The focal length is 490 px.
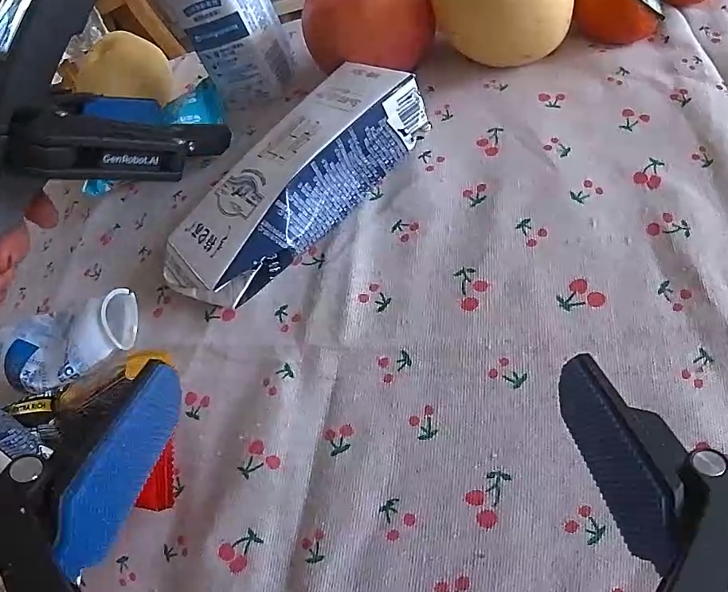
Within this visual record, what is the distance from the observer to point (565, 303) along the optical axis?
0.163 metres

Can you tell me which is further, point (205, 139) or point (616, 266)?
point (205, 139)

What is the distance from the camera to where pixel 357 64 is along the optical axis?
0.221 meters

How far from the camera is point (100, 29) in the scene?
1.108 meters

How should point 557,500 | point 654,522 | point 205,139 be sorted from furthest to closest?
point 205,139 > point 557,500 > point 654,522

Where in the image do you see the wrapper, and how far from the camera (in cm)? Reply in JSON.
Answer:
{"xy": [194, 108], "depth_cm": 28.0}

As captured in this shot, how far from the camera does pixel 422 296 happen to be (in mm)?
185

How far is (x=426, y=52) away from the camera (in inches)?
9.99

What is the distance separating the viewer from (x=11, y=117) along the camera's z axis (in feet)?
0.524

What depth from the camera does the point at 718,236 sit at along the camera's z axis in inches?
5.91

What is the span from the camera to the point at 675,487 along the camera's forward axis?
0.065 meters

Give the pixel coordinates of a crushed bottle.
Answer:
(67,339)

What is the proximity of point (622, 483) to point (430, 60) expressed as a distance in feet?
0.829

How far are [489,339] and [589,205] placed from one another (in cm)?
6.9

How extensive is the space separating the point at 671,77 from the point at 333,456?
0.766ft

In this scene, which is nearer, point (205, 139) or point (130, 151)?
point (130, 151)

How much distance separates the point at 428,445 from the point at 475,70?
0.197 metres

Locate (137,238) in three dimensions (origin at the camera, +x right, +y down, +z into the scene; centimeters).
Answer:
(-13.5, -3.1, 26.9)

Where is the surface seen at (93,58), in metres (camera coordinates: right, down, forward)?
(-0.208, -0.172, 0.299)
